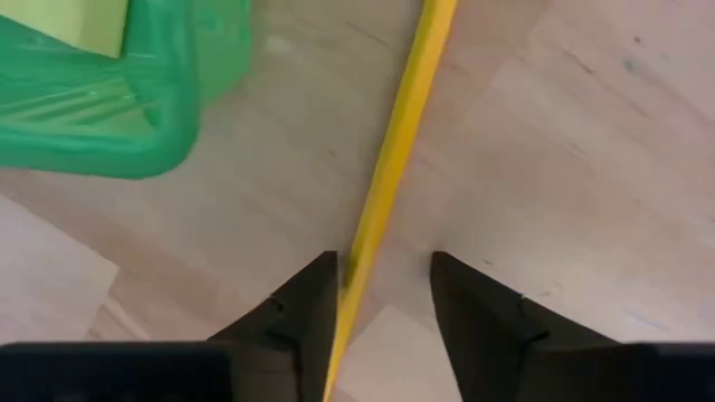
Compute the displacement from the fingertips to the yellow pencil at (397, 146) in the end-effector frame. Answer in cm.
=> 0 cm right / 4 cm up / 0 cm back.
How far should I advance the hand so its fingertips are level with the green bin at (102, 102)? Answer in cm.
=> ~1 cm.
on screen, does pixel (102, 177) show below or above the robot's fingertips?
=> Above.
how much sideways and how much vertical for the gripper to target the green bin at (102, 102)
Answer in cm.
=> 8 cm left / 5 cm up.
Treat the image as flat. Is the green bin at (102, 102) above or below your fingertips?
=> Above.
